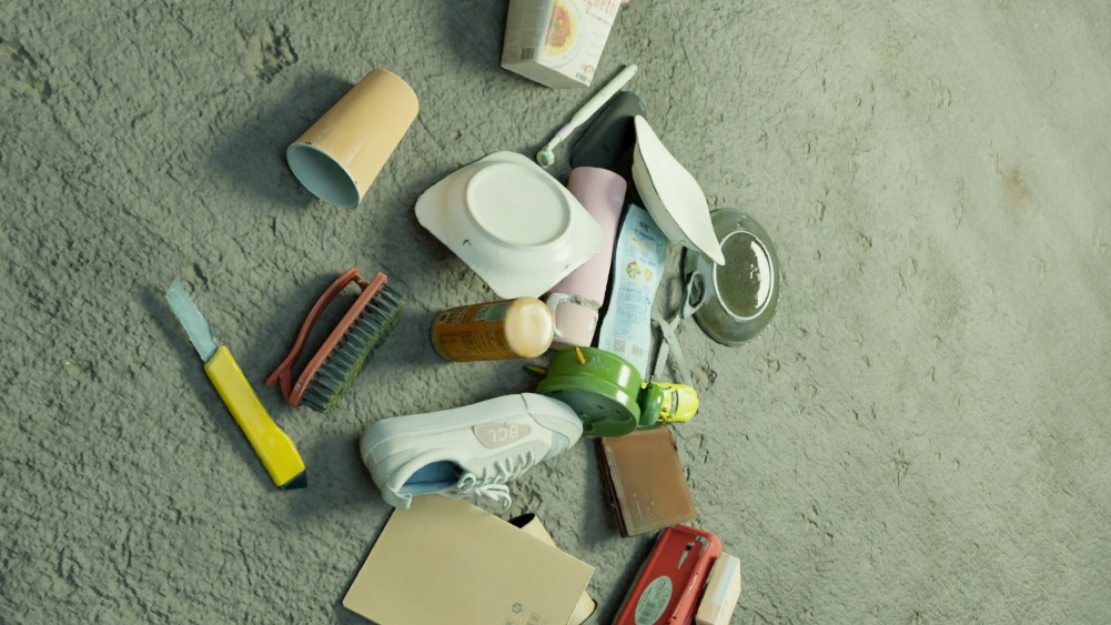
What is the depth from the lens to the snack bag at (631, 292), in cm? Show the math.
Edge pixels: (645, 210), (622, 358)
Physical size across the line of sight ≈ 17.0 cm
Apparent size = √((645 - 622)² + (358 - 210)²) = 150 px
Focal length ≈ 1020 px
Depth = focal length × physical size / apparent size = 1020 × 17.0 / 150 = 115.6 cm
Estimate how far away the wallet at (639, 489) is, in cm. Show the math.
Edge pixels: (628, 434), (658, 530)
Physical size across the line of sight ≈ 11.6 cm
Apparent size = √((658 - 628)² + (530 - 434)²) = 101 px
Depth = focal length × physical size / apparent size = 1020 × 11.6 / 101 = 117.1 cm
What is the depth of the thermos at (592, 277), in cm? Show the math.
Edge pixels: (599, 167), (562, 349)
Physical size across the line of sight ≈ 20.3 cm
Apparent size = √((599 - 562)² + (349 - 167)²) = 186 px
Depth = focal length × physical size / apparent size = 1020 × 20.3 / 186 = 111.3 cm
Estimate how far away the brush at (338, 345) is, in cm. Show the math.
Edge pixels: (385, 274), (287, 403)
Physical size across the line of sight ≈ 15.1 cm
Apparent size = √((385 - 287)² + (403 - 274)²) = 162 px
Depth = focal length × physical size / apparent size = 1020 × 15.1 / 162 = 95.1 cm
